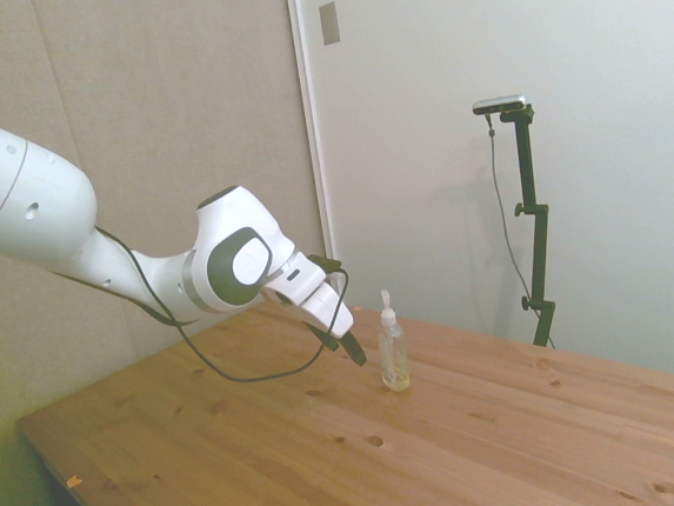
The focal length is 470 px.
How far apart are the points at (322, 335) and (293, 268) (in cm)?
18.6
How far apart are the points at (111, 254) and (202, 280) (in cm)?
12.0
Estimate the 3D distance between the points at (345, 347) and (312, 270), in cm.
14.7
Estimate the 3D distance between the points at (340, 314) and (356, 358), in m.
0.118
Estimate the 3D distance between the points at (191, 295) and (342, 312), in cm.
20.9
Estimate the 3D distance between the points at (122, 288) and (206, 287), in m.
0.112
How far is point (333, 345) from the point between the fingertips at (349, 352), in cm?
4.2
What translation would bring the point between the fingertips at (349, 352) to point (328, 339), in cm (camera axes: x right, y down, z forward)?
-3.8, -1.7, 2.3
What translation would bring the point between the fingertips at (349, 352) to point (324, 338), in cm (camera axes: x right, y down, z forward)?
-4.6, -2.1, 1.8
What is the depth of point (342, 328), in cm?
67.1
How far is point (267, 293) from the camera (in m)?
0.686
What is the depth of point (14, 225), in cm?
41.6
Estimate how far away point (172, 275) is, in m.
0.617
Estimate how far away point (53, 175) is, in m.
0.434
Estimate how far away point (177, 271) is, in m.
0.615
